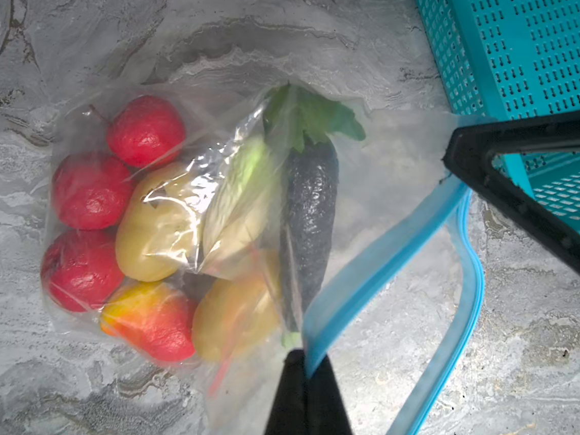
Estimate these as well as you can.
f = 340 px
Is point x=134, y=246 or is the teal plastic basket located at x=573, y=23 the farther one from the camera? Use a full sentence. Depth comparison of point x=134, y=246 and the teal plastic basket located at x=573, y=23: the farther is the teal plastic basket located at x=573, y=23.
Which has the lower depth value, point x=35, y=148 or point x=133, y=345? Use a full sentence. Of point x=35, y=148 and point x=133, y=345, nearest the camera position is point x=133, y=345.
How much distance separates the camera from the potato located at x=160, y=224, in cm? Use a full sentence. Measured from the camera, the potato located at x=160, y=224 is 25.9 centimeters away.
Can you tell how far point x=502, y=328 is from the camera, in cm? Tell me briefly. The camera's distance to point x=502, y=328 comes out to 33.8 centimeters.
How far does point x=347, y=385 lie from the point of view of this shot, in cm? Tell me briefly. From the lens, point x=347, y=385 is about 33.4 centimeters away.
